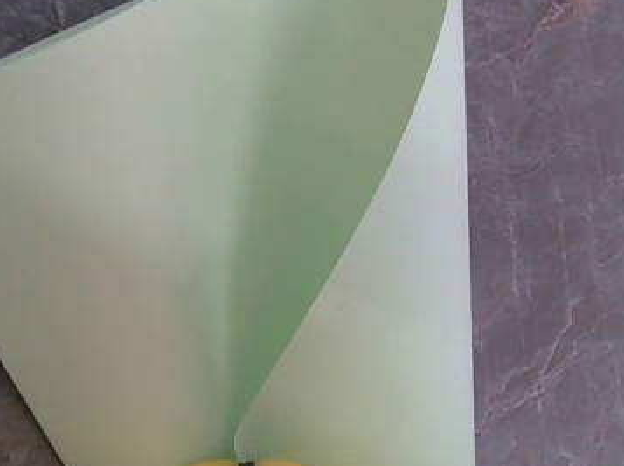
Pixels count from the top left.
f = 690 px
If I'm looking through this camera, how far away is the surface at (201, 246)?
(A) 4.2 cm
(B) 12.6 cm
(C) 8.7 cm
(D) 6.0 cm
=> (C) 8.7 cm
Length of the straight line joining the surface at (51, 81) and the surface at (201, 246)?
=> 2.7 cm
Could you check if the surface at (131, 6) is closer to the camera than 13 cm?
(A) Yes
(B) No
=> (A) Yes
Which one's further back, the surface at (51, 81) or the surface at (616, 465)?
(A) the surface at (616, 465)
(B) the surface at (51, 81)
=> (A) the surface at (616, 465)
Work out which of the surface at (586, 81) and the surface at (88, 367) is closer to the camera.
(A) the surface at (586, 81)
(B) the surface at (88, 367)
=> (B) the surface at (88, 367)
